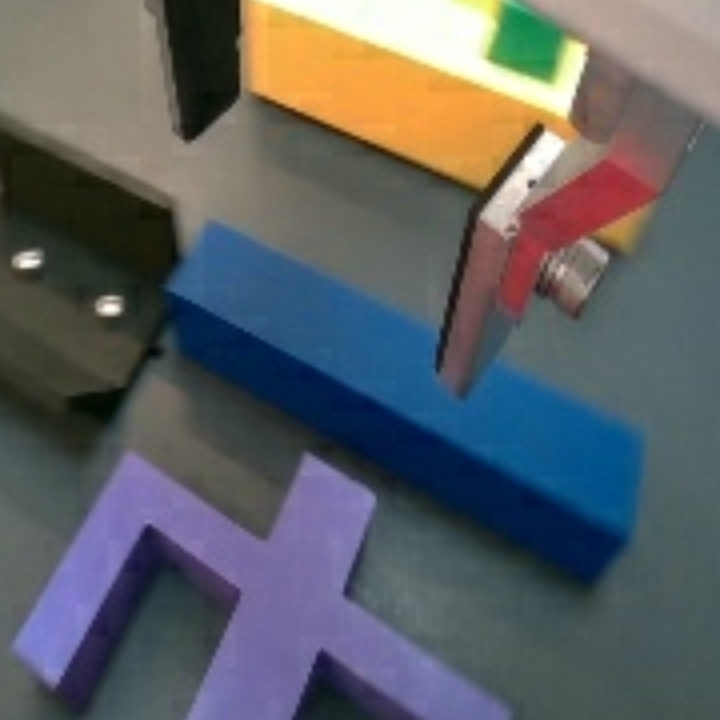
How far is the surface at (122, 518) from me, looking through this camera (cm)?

It's roughly 22.5 cm from the lens.

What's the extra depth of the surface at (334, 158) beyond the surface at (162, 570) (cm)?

Looks like 12.1 cm.

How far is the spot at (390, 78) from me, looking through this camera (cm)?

Approximately 34.1 cm.

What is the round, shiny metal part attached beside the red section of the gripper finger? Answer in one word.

Screw

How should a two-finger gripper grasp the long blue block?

Across its narrow width

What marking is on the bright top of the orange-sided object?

A green patch

